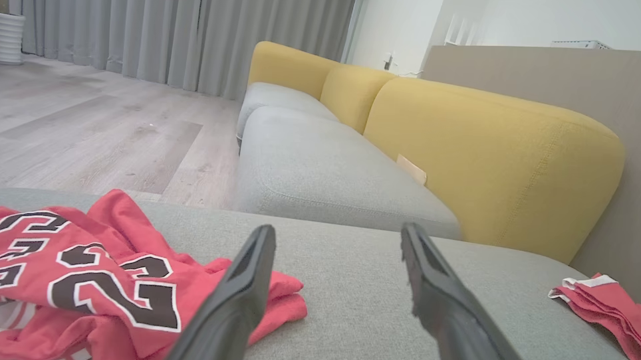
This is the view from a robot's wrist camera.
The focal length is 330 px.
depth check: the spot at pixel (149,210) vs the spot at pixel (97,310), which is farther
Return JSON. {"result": "spot at pixel (149,210)"}
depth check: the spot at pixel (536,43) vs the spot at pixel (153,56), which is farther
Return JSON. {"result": "spot at pixel (153,56)"}
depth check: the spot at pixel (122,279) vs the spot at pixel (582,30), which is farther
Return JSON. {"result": "spot at pixel (582,30)"}
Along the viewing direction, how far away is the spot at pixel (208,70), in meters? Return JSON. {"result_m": 3.57}
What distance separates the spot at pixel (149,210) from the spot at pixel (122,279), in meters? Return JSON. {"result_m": 0.23}
